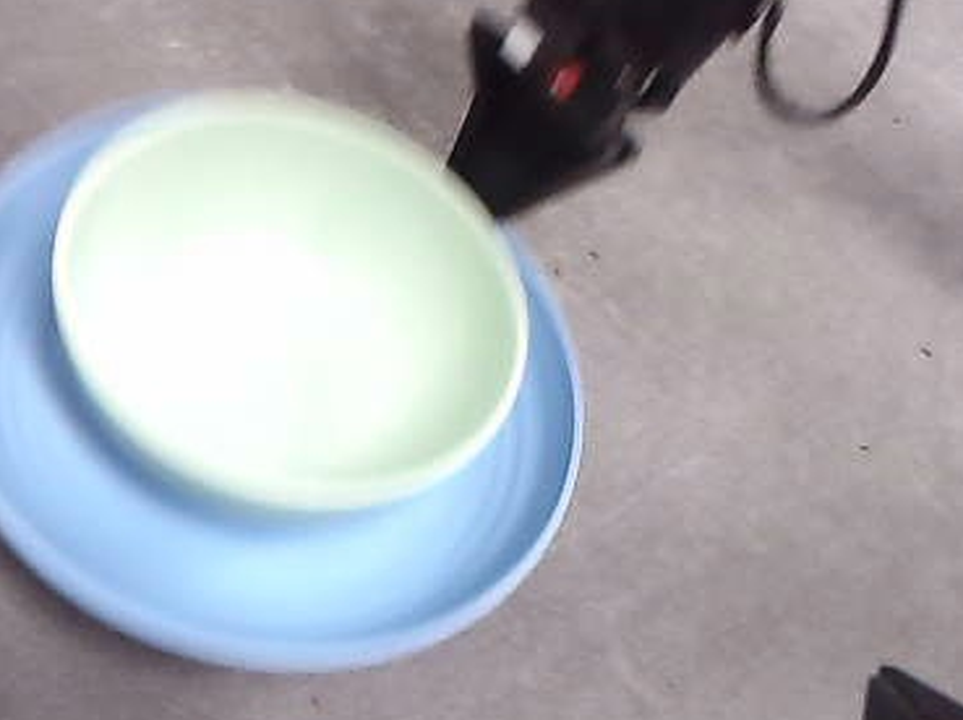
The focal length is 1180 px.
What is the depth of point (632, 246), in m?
0.559
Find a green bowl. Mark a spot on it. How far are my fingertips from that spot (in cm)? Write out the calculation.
Where the fingertips would meet: at (441, 708), depth ≈ 12.3 cm
Green bowl: at (293, 311), depth ≈ 42.2 cm
Forward = object depth − fingertip depth = 42.2 − 12.3 = 29.9 cm
Right of the fingertips ≈ -5.0 cm
Down from the fingertips ≈ -7.0 cm
Total distance = √(forward² + right² + down²) = √(29.9² + (-5.0)² + (-7.0)²) = 31.1 cm
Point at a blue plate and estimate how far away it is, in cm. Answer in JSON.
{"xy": [207, 580], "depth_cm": 37.1}
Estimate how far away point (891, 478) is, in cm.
50.5
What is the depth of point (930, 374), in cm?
55.2
